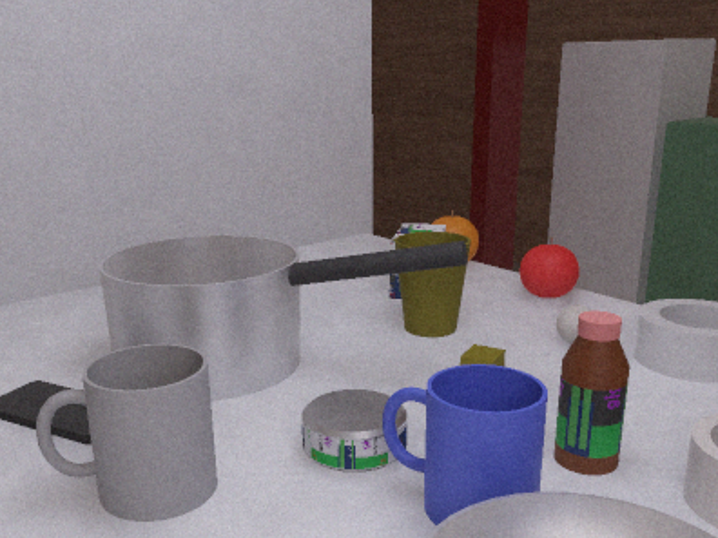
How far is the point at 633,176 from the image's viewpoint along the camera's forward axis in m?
2.21

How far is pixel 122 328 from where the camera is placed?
697 millimetres

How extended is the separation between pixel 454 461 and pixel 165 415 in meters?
0.19

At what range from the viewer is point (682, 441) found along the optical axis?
621 millimetres

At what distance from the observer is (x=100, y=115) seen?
1.02 m

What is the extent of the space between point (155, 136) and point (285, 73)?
0.791ft

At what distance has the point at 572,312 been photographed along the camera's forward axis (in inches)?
32.13

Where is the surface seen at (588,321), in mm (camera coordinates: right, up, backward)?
(166, -39, -553)

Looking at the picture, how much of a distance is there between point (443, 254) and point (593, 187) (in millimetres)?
1767

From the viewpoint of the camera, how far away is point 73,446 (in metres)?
0.61

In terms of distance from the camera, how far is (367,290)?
1.03 metres

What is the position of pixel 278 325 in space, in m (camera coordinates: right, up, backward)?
(-0.078, -0.054, -0.718)

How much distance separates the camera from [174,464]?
505 mm
